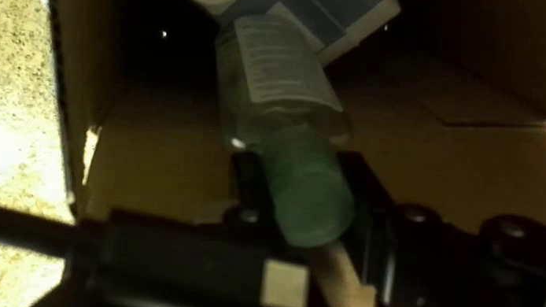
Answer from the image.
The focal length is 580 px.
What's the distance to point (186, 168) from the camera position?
181 mm

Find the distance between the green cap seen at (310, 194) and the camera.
148 mm

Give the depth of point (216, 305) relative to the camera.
97 mm

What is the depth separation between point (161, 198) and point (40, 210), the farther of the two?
318 mm

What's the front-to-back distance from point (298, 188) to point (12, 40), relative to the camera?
287 mm

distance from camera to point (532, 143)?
208 mm

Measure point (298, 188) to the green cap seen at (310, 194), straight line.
3 mm

